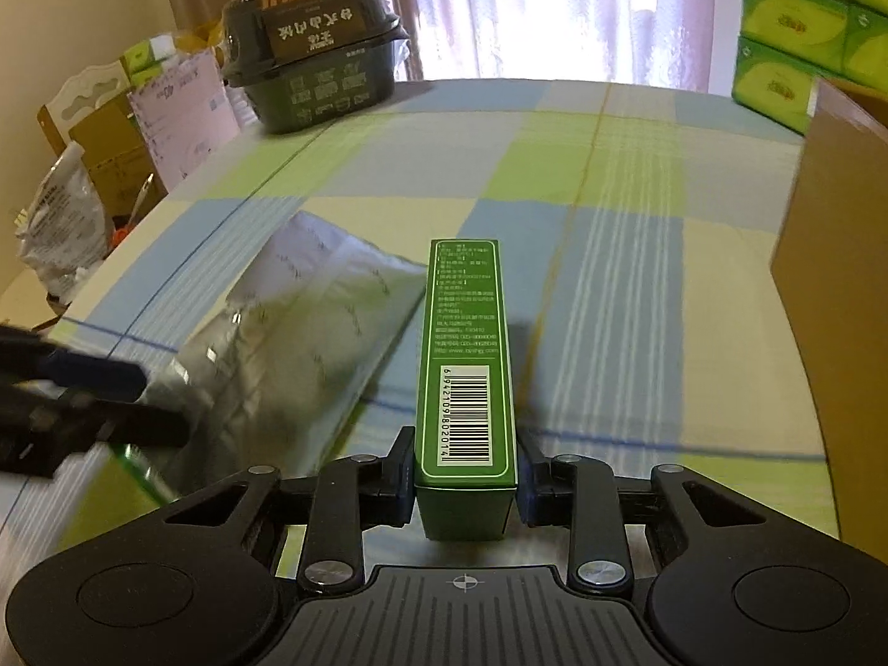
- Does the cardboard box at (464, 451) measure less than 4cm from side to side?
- Yes
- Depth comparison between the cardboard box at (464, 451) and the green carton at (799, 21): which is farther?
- The green carton
